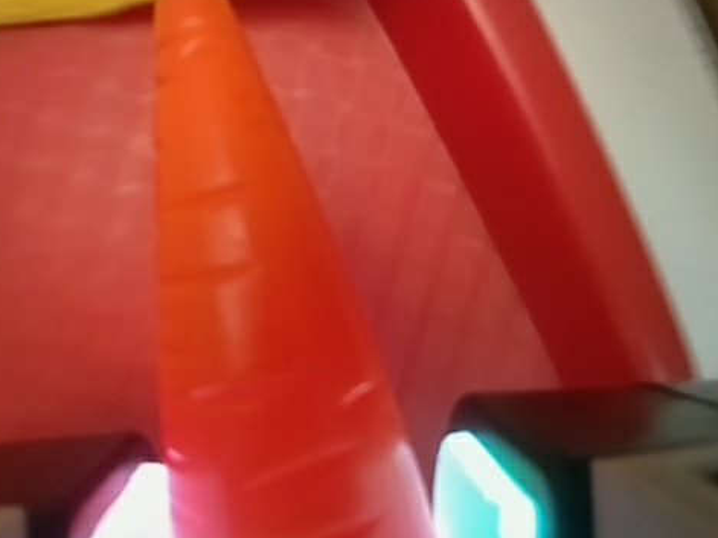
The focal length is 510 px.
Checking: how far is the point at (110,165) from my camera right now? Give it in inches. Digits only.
3.7
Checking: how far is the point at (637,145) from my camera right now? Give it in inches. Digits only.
4.5
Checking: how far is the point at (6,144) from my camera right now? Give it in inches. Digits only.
3.5
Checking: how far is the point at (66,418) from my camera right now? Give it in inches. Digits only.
3.8
